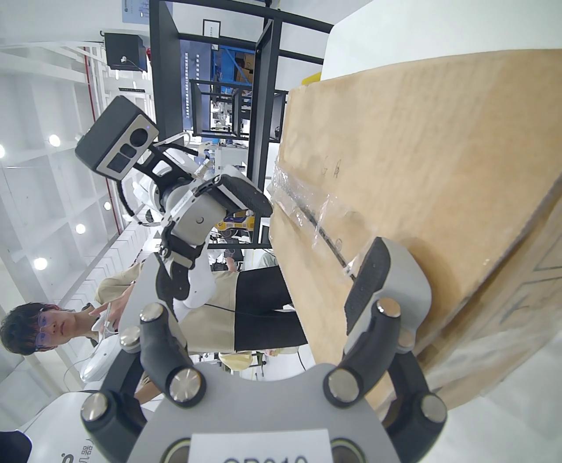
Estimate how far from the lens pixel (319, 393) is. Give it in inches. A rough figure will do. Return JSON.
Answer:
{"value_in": 2}
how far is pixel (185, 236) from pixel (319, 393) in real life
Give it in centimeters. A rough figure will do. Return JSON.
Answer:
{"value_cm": 21}
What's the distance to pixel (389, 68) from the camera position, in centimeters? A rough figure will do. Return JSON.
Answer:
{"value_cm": 11}
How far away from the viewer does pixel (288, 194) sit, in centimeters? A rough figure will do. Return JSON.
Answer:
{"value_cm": 24}
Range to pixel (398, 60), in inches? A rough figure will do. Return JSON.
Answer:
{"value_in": 12}
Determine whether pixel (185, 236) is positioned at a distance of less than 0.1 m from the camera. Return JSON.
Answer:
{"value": false}
